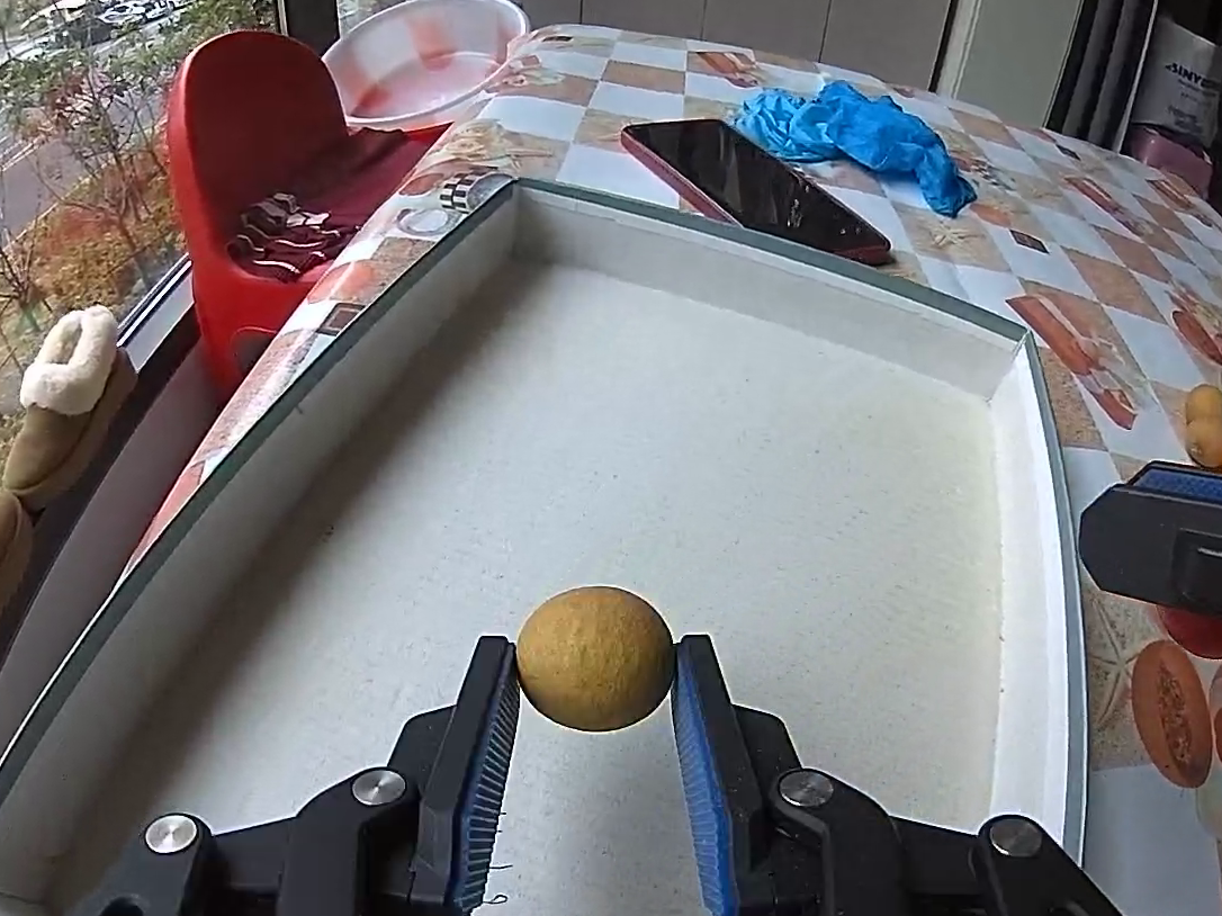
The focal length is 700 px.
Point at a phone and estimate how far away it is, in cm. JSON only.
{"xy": [722, 173], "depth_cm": 33.6}
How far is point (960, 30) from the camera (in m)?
1.19
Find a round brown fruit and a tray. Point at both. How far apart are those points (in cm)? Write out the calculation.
Round brown fruit: at (591, 655), depth ~ 10.8 cm
Tray: at (810, 452), depth ~ 21.4 cm
Gap across the image ~ 7.8 cm
Depth gap = 21.4 - 10.8 = 10.6 cm
Straight-line distance = sqrt(gap across the image**2 + depth gap**2) = sqrt(7.8**2 + 10.6**2) = 13.2 cm
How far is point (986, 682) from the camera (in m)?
0.16
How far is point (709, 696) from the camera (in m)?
0.10
